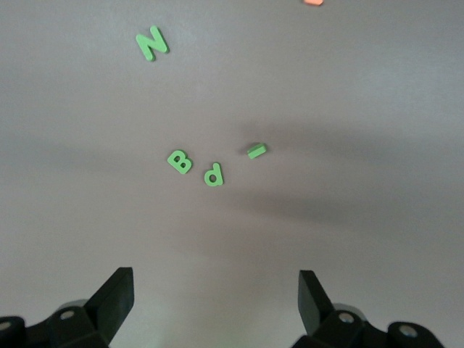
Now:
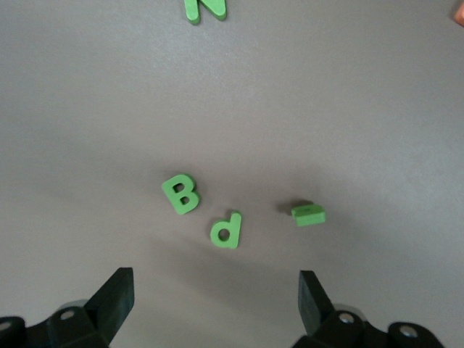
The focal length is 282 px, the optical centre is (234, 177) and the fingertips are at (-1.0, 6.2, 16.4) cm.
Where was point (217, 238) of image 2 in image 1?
[209, 181]
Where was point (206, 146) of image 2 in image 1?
[185, 129]
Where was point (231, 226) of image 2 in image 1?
[215, 172]
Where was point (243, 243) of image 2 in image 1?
[225, 180]
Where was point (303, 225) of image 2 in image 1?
[253, 157]
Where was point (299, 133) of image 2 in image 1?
[236, 104]
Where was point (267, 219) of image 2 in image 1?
[235, 161]
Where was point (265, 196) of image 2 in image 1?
[230, 147]
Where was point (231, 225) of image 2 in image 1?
[215, 171]
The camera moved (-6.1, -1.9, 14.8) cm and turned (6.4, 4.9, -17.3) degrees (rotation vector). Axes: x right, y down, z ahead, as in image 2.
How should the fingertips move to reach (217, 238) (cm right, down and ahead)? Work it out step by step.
Match in image 1: (209, 181)
Lens distortion: small
Corrected for the turn = (209, 181) rotated by (-6.4, -4.9, 17.3) degrees = (180, 201)
Parallax in x = 180 - 217 = -37 px
Pixels from centre = 180 - 234 = -54 px
Depth = (focal length * move right - pixels from centre * move ahead) / parallax = (282 * (-6.1) - (-54) * 14.8) / (-37) = (-1720.2 - (-799.2)) / (-37) = -921 / (-37) = 24.9 cm
Right of the camera = (x - centre x) * depth / focal length = (217 - 234) * 24.9 / 282 = -1.5 cm
Down from the camera = (y - centre y) * depth / focal length = (238 - 177) * 24.9 / 282 = 5.4 cm
Offset = (right, down, depth) - fingertips = (-1.5, 5.4, 24.9) - (-1.0, 6.2, 16.4) = (-0.5, -0.8, 8.5) cm
Is that point where the fingertips would close? no
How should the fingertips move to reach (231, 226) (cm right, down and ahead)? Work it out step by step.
Match in image 1: (215, 172)
Lens distortion: small
Corrected for the turn = (215, 172) rotated by (-6.4, -4.9, 17.3) degrees = (188, 194)
Parallax in x = 188 - 231 = -43 px
Pixels from centre = 188 - 234 = -46 px
Depth = (focal length * move right - pixels from centre * move ahead) / parallax = (282 * (-6.1) - (-46) * 14.8) / (-43) = (-1720.2 - (-680.8)) / (-43) = -1039.4 / (-43) = 24.2 cm
Right of the camera = (x - centre x) * depth / focal length = (231 - 234) * 24.2 / 282 = -0.3 cm
Down from the camera = (y - centre y) * depth / focal length = (226 - 177) * 24.2 / 282 = 4.2 cm
Offset = (right, down, depth) - fingertips = (-0.3, 4.2, 24.2) - (-1.0, 6.2, 16.4) = (0.7, -2.0, 7.8) cm
Is that point where the fingertips would close? no
